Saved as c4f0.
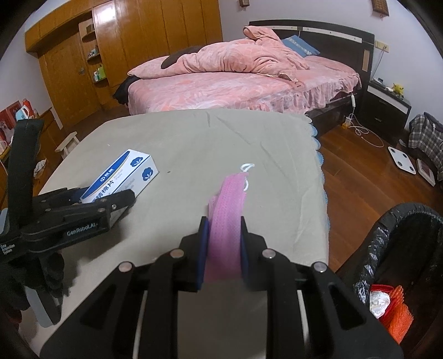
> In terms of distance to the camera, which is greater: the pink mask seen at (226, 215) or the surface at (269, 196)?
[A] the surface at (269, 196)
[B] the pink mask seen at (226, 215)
[A]
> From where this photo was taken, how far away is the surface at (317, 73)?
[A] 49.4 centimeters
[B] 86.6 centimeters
[B]
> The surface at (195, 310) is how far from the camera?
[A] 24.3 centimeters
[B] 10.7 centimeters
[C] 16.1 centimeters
[B]
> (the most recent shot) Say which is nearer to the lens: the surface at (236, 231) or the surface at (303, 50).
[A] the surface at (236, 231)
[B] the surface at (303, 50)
[A]
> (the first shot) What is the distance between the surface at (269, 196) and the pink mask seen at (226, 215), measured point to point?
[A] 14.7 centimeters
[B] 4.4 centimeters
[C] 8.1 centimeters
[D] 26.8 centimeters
[C]
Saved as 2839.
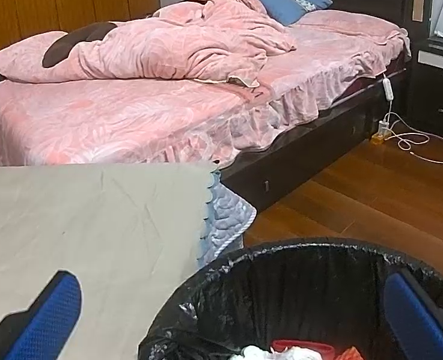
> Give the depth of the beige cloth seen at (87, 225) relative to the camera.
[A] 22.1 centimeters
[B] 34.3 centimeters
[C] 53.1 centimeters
[C]
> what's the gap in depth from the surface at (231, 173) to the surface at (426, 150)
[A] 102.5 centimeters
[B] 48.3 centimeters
[B]
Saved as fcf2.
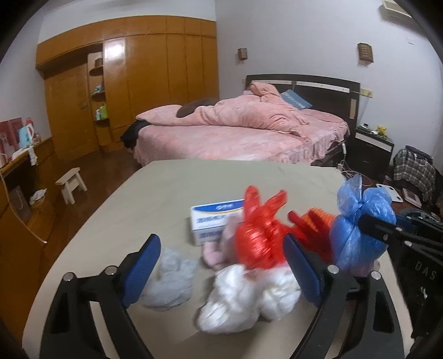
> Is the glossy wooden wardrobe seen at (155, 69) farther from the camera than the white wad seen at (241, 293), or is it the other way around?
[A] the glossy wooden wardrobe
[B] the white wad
[A]
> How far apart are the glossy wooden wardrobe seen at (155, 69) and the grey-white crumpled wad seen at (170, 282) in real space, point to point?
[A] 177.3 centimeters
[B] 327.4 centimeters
[B]
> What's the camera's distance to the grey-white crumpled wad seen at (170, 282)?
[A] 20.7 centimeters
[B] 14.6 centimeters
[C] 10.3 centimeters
[B]
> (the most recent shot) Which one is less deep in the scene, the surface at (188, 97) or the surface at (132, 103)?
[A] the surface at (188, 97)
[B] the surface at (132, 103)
[B]
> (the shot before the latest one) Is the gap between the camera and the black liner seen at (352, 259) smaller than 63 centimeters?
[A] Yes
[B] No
[A]
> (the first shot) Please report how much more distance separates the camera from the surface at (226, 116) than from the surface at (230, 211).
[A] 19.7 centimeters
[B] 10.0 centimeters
[A]
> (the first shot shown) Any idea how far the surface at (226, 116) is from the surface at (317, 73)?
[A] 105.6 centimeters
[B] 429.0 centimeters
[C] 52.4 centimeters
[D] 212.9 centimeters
[A]
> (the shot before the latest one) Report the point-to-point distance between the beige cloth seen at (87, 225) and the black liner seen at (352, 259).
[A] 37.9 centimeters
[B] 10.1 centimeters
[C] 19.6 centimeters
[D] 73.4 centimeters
[A]
